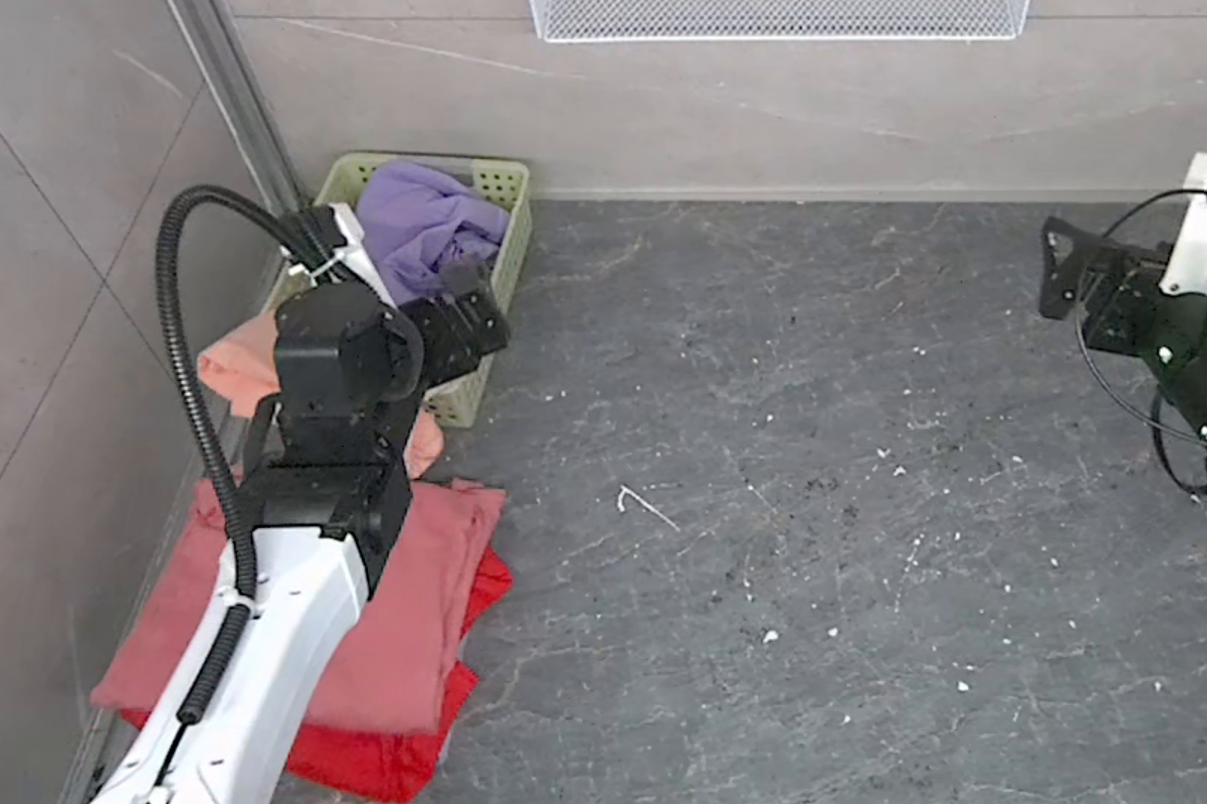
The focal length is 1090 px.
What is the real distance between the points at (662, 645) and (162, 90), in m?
0.694
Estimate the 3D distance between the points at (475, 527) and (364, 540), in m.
0.335
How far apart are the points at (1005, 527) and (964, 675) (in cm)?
14.2
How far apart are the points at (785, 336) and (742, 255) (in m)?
0.121
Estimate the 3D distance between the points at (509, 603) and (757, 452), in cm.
25.8
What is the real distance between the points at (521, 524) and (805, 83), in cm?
52.9
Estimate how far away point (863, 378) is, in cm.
108.1
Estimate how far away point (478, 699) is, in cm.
88.1
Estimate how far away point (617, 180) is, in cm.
125.1
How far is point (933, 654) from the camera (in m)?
0.903
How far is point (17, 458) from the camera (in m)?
0.825
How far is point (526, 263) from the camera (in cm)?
116.8
